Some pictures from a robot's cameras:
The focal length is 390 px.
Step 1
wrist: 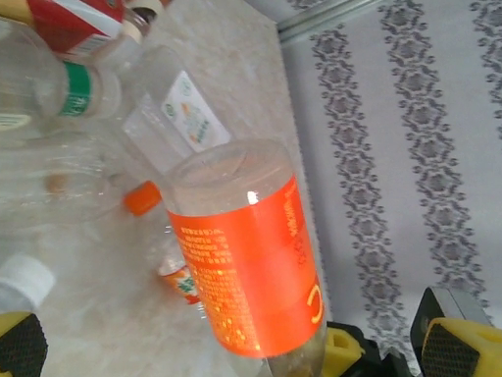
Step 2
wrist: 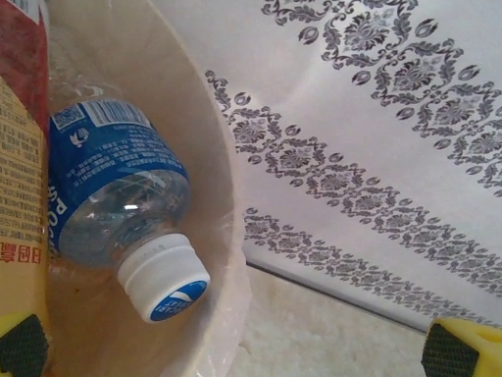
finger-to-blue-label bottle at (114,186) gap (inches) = 2.8
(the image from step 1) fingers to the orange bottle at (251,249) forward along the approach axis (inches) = 2.2
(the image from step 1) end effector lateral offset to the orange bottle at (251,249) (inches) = right by 0.3
